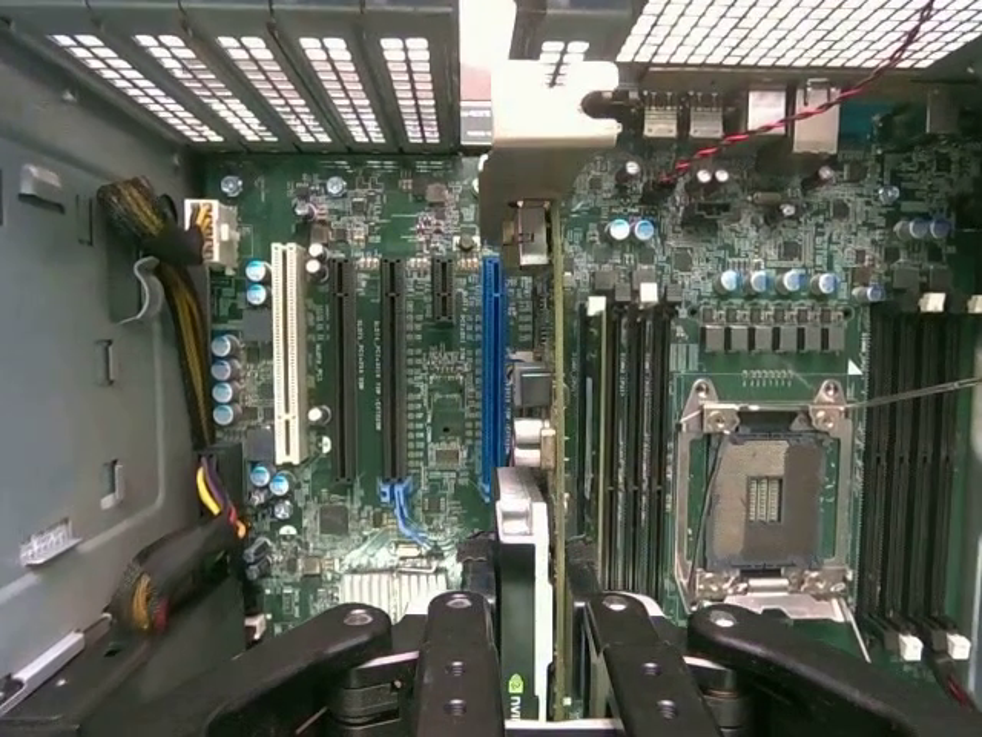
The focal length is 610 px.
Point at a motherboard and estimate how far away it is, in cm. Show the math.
Location: (752, 295)
Edge pixels: (218, 403), (967, 408)
Apparent size = √((967 − 218)² + (408 − 403)²) = 749 px
Real size ≈ 31.3 cm
Distance = focal length × real size / apparent size = 610 × 31.3 / 749 = 25.5 cm
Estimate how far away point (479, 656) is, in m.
0.088
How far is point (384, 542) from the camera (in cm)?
25.0
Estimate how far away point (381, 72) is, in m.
0.167
